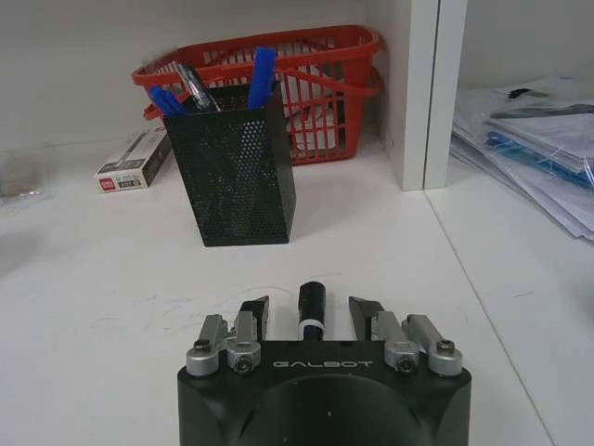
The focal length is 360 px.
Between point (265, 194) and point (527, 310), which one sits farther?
point (265, 194)

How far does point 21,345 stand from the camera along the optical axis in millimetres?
229

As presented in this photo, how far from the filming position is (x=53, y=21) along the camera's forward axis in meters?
0.458

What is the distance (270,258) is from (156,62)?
0.281m

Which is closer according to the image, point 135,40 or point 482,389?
point 482,389

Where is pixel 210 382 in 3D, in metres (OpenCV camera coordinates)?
(-0.027, 0.051, 0.117)

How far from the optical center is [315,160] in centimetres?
38.4

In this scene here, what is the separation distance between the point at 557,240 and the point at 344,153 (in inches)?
8.00

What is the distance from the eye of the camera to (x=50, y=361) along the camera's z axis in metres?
0.214

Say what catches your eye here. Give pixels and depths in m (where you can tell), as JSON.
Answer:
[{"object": "black mesh pen cup", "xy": [233, 158]}, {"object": "red basket", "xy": [316, 88], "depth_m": 0.333}, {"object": "dark pen", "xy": [311, 309], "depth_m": 0.206}]

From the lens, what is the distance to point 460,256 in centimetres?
24.6

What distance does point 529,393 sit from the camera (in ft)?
0.546

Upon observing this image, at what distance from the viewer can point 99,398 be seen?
19.1 cm

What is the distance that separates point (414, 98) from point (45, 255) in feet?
1.084

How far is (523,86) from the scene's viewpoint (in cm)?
44.7

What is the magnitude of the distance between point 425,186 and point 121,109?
43.5cm

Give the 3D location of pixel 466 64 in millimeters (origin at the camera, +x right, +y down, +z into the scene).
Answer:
(228, -212, 474)

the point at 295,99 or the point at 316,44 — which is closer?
the point at 295,99
